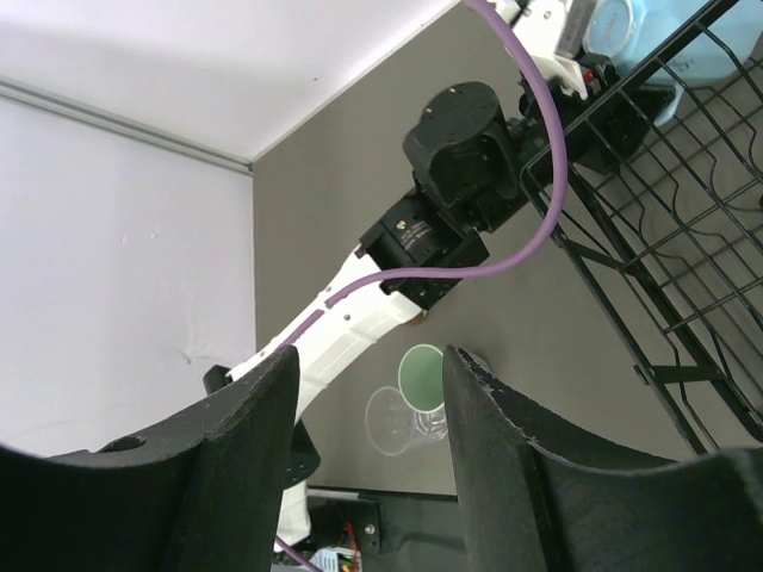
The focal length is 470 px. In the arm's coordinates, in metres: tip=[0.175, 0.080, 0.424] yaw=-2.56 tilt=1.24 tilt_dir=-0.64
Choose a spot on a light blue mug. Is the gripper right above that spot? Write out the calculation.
Light blue mug: pixel (626, 29)
Where the gripper would land: (681, 379)
Gap right in the image ≈ 0.037 m, after correcting for the viewing angle (in raw pixels, the point is left of the landing spot)
Gap up in the image ≈ 0.239 m
Image right, in the arm's axes = (cos(yaw), sin(yaw)) = (cos(-2.56), sin(-2.56)) = (-0.836, -0.549)
Image up, in the arm's axes = (-sin(yaw), cos(yaw)) = (0.549, -0.836)
Move = gap right × image right + gap up × image up = 0.037 × (-0.836, -0.549) + 0.239 × (0.549, -0.836) = (0.100, -0.220) m
Target = tip + move = (0.175, 0.080) + (0.100, -0.220) = (0.275, -0.140) m
Length of the move = √(0.100² + (-0.220)²) = 0.242 m
Lined up (within 0.02 m)? 0.242 ≥ 0.02, so no
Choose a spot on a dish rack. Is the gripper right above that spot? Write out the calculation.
Dish rack: pixel (671, 253)
Where the gripper would land: (681, 379)
Gap right in the image ≈ 0.008 m, after correcting for the viewing angle (in raw pixels, the point is left of the landing spot)
Gap up in the image ≈ 0.122 m
Image right, in the arm's axes = (cos(yaw), sin(yaw)) = (cos(-2.56), sin(-2.56)) = (-0.836, -0.549)
Image up, in the arm's axes = (-sin(yaw), cos(yaw)) = (0.549, -0.836)
Move = gap right × image right + gap up × image up = 0.008 × (-0.836, -0.549) + 0.122 × (0.549, -0.836) = (0.060, -0.106) m
Target = tip + move = (0.175, 0.080) + (0.060, -0.106) = (0.235, -0.026) m
Length of the move = √(0.060² + (-0.106)²) = 0.122 m
Lined up (within 0.02 m)? 0.122 ≥ 0.02, so no
